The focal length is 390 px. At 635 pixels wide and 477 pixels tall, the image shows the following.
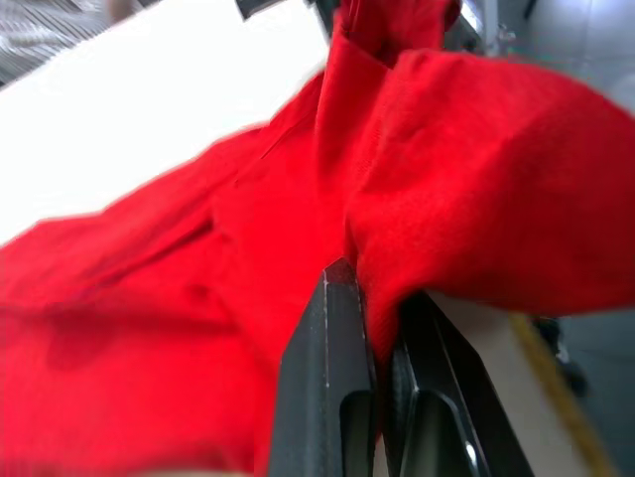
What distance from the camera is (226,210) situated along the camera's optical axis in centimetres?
18.0

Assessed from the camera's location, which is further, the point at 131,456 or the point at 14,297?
the point at 14,297

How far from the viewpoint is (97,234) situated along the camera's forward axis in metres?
0.216

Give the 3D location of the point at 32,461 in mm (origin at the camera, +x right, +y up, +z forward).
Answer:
(-103, -80, 139)

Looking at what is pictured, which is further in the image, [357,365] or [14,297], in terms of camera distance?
[14,297]

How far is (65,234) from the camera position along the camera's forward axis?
0.231 m

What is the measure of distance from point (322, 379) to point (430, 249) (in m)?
0.026

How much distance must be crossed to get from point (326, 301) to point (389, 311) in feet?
0.035

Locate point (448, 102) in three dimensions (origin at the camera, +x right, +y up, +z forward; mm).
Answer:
(25, 25, 73)

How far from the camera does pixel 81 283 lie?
181 millimetres

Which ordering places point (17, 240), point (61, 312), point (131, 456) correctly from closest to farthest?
point (131, 456), point (61, 312), point (17, 240)

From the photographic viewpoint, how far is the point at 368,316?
0.216 ft

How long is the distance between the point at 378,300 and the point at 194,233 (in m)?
0.138

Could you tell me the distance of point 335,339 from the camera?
0.206 ft

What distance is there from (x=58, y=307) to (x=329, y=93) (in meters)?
0.153

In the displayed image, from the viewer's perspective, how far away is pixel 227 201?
186mm

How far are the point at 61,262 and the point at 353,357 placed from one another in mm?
198

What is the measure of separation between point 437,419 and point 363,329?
0.056 ft

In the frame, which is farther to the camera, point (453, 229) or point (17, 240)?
point (17, 240)

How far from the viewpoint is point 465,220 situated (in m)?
0.061

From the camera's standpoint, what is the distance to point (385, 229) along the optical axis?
6.8 centimetres

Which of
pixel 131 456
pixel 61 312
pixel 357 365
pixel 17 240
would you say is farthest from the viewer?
pixel 17 240

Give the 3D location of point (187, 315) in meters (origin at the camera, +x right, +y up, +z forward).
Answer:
(-0.049, -0.029, 0.147)
